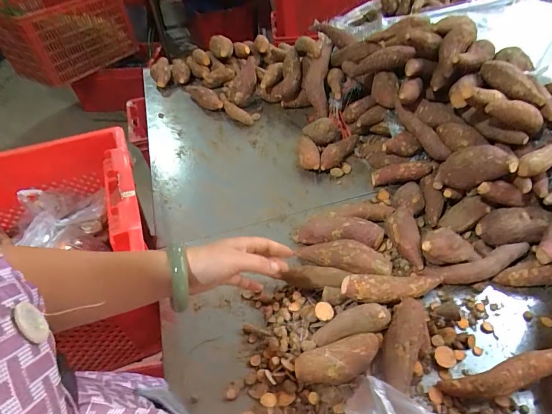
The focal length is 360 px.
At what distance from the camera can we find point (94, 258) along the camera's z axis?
0.39 meters

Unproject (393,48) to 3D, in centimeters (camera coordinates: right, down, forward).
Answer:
(25.7, -34.5, 76.2)

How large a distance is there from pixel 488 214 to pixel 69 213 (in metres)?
0.81

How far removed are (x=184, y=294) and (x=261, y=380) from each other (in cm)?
18.7

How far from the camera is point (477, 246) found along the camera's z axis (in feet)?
2.02

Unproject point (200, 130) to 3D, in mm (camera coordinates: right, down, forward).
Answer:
(-196, -199, 946)

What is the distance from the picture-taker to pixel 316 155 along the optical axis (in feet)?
2.51

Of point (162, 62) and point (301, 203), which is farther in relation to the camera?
point (162, 62)

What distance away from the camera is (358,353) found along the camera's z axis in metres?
0.47

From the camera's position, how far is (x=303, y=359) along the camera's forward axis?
478 mm

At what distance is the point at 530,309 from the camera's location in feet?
1.80

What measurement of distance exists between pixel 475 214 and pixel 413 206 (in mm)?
106

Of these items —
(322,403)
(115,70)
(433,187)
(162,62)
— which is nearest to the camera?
(322,403)

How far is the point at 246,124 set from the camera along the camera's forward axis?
37.10 inches

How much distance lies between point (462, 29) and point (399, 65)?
0.14 meters

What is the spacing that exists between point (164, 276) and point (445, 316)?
16.13 inches

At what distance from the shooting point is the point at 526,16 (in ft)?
2.77

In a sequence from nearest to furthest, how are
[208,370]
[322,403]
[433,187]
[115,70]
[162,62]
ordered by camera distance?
[322,403] < [208,370] < [433,187] < [162,62] < [115,70]

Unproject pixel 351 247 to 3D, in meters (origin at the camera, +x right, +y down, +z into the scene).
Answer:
(0.124, 0.066, 0.582)

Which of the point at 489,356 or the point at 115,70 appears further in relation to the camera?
the point at 115,70

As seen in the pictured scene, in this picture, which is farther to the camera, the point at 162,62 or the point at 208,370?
the point at 162,62

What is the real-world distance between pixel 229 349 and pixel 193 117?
0.67 m

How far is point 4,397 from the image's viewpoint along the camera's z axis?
167 millimetres
